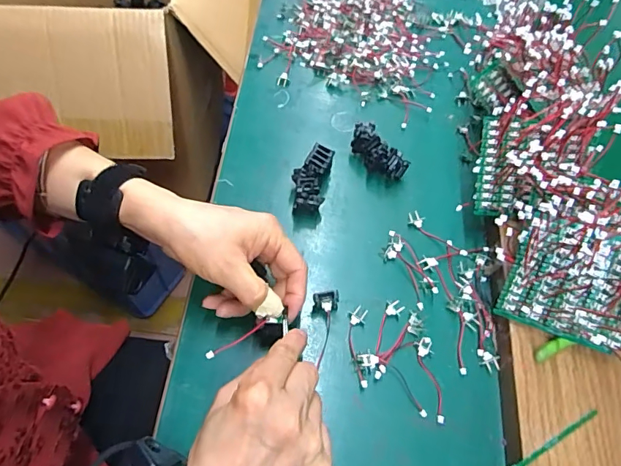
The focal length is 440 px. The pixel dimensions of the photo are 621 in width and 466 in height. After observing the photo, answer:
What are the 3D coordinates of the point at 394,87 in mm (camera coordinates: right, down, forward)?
(93, -161, 500)

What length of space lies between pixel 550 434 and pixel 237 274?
24.2cm

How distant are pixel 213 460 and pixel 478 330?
0.232 metres

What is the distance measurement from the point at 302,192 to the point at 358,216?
0.060 metres

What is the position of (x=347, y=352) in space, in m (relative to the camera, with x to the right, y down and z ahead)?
(0.029, 0.097, 0.353)

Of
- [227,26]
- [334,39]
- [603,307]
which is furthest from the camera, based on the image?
[227,26]

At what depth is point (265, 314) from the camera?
1.029 ft

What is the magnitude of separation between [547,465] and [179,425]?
0.843 feet

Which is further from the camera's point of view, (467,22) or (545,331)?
(467,22)

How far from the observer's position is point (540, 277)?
328 mm

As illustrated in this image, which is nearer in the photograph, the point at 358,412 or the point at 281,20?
the point at 358,412

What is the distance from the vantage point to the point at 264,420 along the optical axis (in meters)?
0.238

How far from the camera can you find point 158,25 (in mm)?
530

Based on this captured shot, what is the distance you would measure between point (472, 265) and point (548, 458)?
0.519ft

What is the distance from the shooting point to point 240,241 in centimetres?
30.9

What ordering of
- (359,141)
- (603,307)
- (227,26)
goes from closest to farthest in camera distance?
(603,307) < (359,141) < (227,26)

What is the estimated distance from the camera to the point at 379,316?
1.198 feet

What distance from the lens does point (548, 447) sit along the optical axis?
0.299 meters

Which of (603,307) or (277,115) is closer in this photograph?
(603,307)

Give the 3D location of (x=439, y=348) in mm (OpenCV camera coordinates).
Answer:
(104, 93, 354)

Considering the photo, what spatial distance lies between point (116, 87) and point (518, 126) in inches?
17.70

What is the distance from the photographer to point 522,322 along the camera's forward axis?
13.32 inches

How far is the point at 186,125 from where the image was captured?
0.660 m
